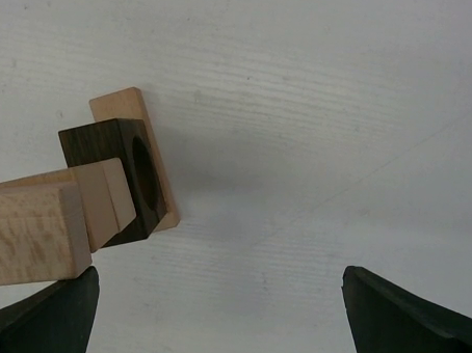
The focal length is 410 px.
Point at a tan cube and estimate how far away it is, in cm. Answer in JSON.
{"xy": [29, 228], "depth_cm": 12.1}
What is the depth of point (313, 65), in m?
0.250
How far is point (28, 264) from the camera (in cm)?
12.3
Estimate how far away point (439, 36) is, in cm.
24.5
